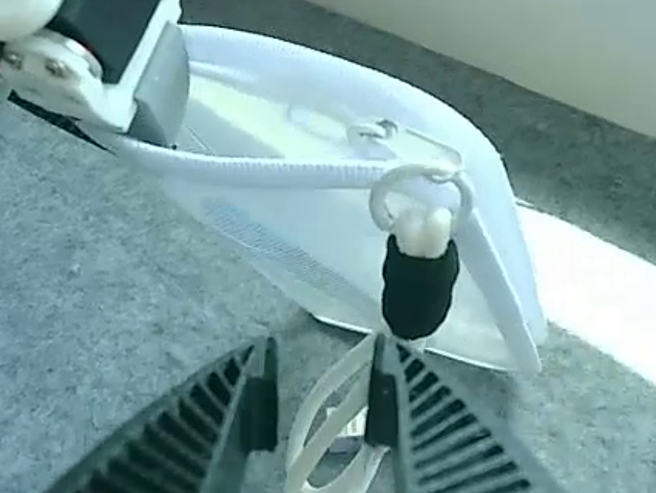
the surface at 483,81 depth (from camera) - 20.8 inches
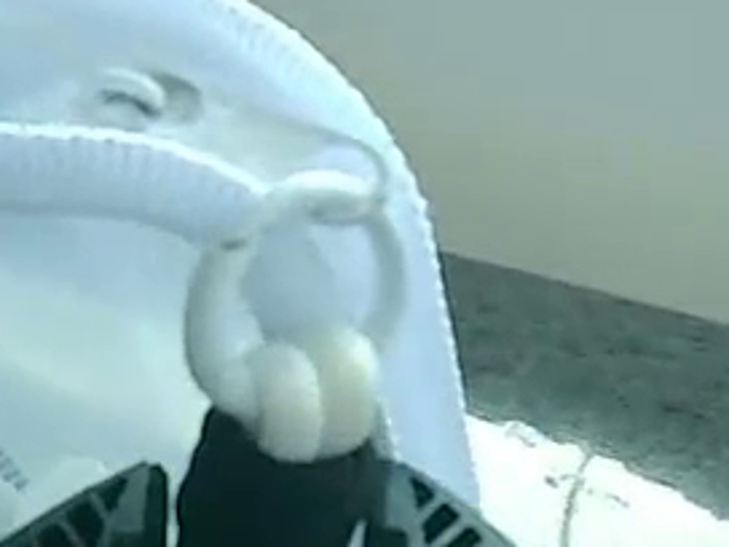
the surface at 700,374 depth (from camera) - 17.3 inches
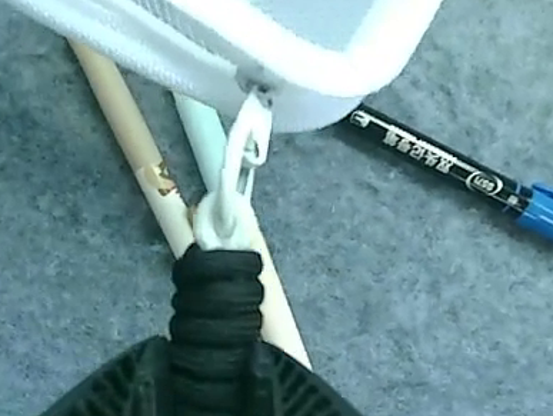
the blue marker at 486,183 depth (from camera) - 8.4 inches
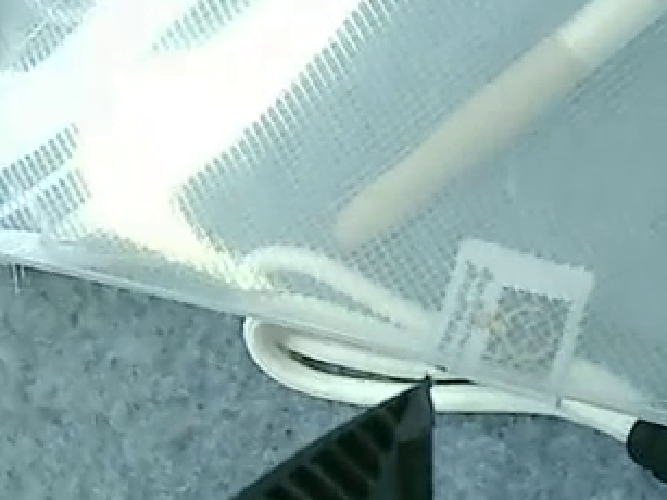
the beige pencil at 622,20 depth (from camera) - 7.0 inches
